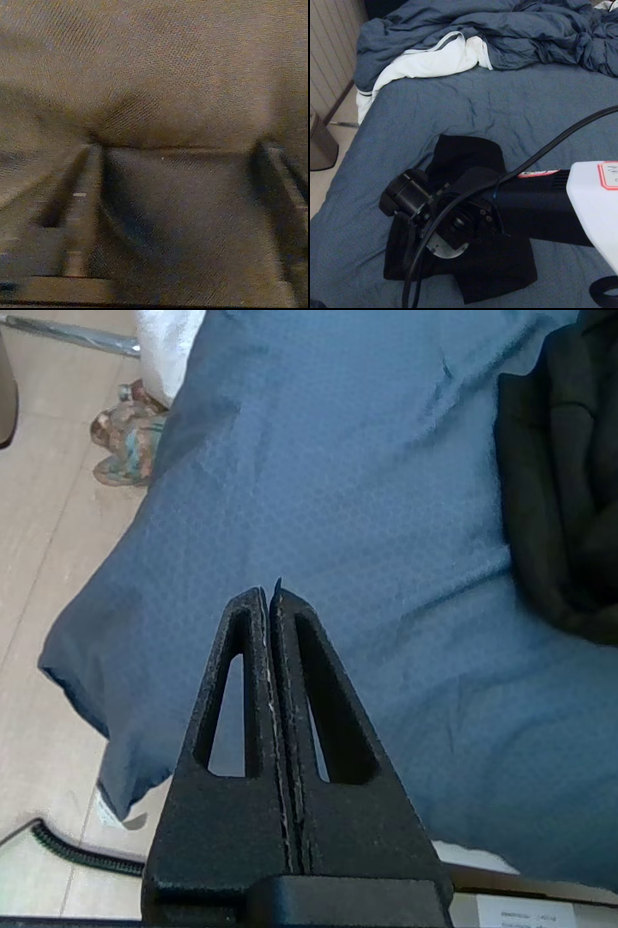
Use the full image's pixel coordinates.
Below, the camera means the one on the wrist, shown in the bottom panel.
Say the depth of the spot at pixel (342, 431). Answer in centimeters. 36.5
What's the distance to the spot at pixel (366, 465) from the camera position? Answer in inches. 14.1
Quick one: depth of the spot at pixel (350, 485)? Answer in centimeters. 35.1
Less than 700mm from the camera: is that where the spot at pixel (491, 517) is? Yes.
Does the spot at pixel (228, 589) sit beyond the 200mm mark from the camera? Yes.
